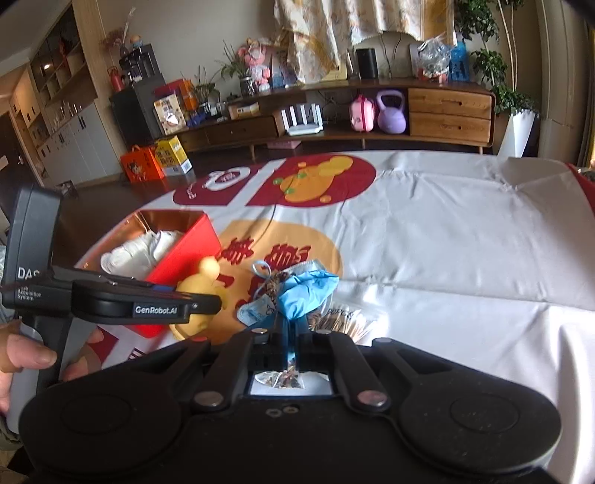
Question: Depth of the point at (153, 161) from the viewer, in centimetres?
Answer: 204.3 centimetres.

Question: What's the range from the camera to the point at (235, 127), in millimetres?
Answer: 1771 millimetres.

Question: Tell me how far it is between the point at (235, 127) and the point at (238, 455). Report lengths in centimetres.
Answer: 199.5 centimetres.

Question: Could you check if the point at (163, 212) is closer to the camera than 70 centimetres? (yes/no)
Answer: Yes.

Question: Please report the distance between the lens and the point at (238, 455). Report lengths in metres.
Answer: 0.040 metres.

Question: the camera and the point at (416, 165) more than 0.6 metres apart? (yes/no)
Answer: No.

